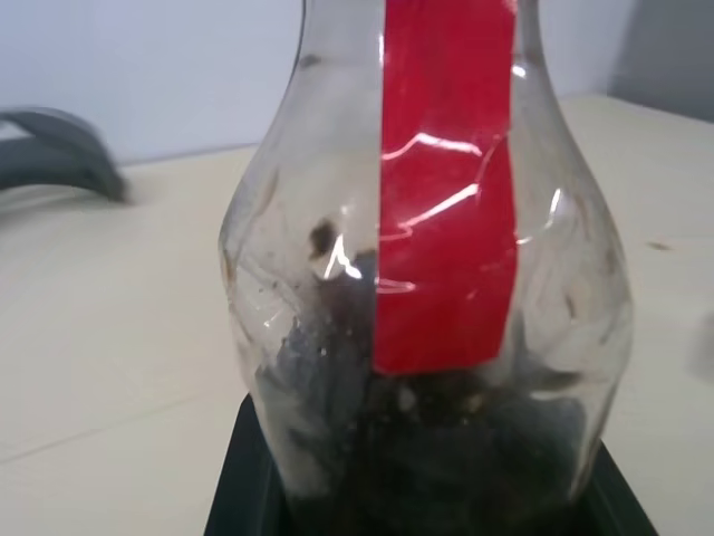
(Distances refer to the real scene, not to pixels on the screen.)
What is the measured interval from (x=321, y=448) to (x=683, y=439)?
0.220m

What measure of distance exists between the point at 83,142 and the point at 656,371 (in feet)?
1.502

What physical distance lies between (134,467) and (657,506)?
0.230 meters

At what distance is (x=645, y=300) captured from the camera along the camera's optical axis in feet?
0.951

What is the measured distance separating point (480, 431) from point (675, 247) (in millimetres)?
365

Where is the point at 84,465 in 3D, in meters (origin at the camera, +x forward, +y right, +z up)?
(0.200, -0.126, -0.091)

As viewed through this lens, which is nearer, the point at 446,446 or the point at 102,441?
the point at 446,446

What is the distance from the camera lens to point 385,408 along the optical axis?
0.089 meters

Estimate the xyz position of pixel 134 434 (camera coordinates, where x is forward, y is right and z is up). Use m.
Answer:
(0.214, -0.110, -0.081)

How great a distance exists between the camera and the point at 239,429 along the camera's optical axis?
0.080 meters

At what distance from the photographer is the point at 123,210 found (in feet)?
1.347

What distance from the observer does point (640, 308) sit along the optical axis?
28.4 cm

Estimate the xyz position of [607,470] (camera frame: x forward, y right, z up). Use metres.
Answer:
(0.074, 0.043, -0.034)

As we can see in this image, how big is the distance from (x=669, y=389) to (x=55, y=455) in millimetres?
312

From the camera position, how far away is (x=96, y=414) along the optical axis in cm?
22.3

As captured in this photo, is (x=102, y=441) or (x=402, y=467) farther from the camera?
(x=102, y=441)

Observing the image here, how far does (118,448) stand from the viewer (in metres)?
0.208

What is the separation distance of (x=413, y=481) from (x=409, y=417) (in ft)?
0.042

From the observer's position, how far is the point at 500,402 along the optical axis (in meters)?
0.076

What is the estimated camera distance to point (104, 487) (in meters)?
0.192

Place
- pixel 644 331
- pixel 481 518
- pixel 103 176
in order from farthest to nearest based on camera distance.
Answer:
1. pixel 103 176
2. pixel 644 331
3. pixel 481 518

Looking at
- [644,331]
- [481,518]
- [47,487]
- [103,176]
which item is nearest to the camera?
[481,518]

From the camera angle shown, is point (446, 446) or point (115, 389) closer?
point (446, 446)
